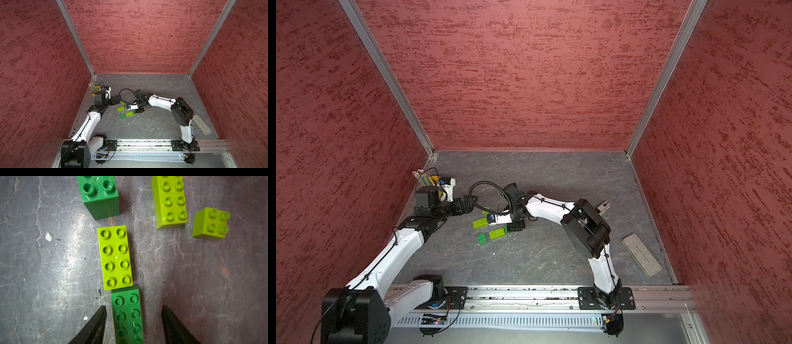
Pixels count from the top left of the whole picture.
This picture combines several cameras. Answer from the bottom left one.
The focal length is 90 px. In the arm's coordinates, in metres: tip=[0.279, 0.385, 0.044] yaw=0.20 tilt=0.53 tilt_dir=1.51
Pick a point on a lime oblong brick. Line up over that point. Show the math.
Lime oblong brick: at (115, 257)
Where the gripper would land: (131, 306)
Offset right in the picture ≈ -0.019 m
Offset up in the picture ≈ 0.052 m
Picture right, in the arm's axes = (cos(yaw), sin(yaw)) = (cos(0.20), sin(0.20)) = (0.980, 0.199)
Picture up, in the arm's axes = (-sin(yaw), cos(yaw)) = (-0.199, 0.980)
Move = offset right × picture right + offset up × picture up = -0.019 × (0.980, 0.199) + 0.052 × (-0.199, 0.980) = (-0.029, 0.047) m
Target = tip + move = (0.279, 0.385) + (-0.029, 0.047) = (0.250, 0.432) m
Distance to move = √((-0.029)² + 0.047²) = 0.055 m
Lined up to begin with (within 0.02 m)? 0.055 ≥ 0.02, so no
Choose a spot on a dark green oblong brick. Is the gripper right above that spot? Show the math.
Dark green oblong brick: at (127, 315)
Where the gripper would land: (131, 306)
Offset right in the picture ≈ -0.004 m
Offset up in the picture ≈ -0.009 m
Picture right, in the arm's axes = (cos(yaw), sin(yaw)) = (cos(0.20), sin(0.20)) = (0.980, 0.199)
Picture up, in the arm's axes = (-sin(yaw), cos(yaw)) = (-0.199, 0.980)
Move = offset right × picture right + offset up × picture up = -0.004 × (0.980, 0.199) + (-0.009) × (-0.199, 0.980) = (-0.002, -0.010) m
Target = tip + move = (0.279, 0.385) + (-0.002, -0.010) = (0.277, 0.375) m
Distance to move = √((-0.002)² + (-0.010)²) = 0.010 m
Lined up (within 0.02 m)? 0.010 < 0.02, so yes
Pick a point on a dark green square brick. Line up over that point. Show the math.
Dark green square brick: at (99, 193)
Where the gripper would land: (131, 306)
Offset right in the picture ≈ -0.033 m
Offset up in the picture ≈ 0.103 m
Picture right, in the arm's axes = (cos(yaw), sin(yaw)) = (cos(0.20), sin(0.20)) = (0.980, 0.199)
Picture up, in the arm's axes = (-sin(yaw), cos(yaw)) = (-0.199, 0.980)
Move = offset right × picture right + offset up × picture up = -0.033 × (0.980, 0.199) + 0.103 × (-0.199, 0.980) = (-0.053, 0.094) m
Target = tip + move = (0.279, 0.385) + (-0.053, 0.094) = (0.226, 0.479) m
Distance to move = √((-0.053)² + 0.094²) = 0.108 m
Lined up to begin with (within 0.02 m)? 0.108 ≥ 0.02, so no
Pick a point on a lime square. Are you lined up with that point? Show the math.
Lime square: at (211, 223)
Where the gripper would land: (131, 306)
Offset right in the picture ≈ 0.094 m
Offset up in the picture ≈ 0.091 m
Picture right, in the arm's axes = (cos(yaw), sin(yaw)) = (cos(0.20), sin(0.20)) = (0.980, 0.199)
Picture up, in the arm's axes = (-sin(yaw), cos(yaw)) = (-0.199, 0.980)
Move = offset right × picture right + offset up × picture up = 0.094 × (0.980, 0.199) + 0.091 × (-0.199, 0.980) = (0.074, 0.108) m
Target = tip + move = (0.279, 0.385) + (0.074, 0.108) = (0.353, 0.493) m
Distance to move = √(0.074² + 0.108²) = 0.131 m
Lined up (within 0.02 m)? 0.131 ≥ 0.02, so no
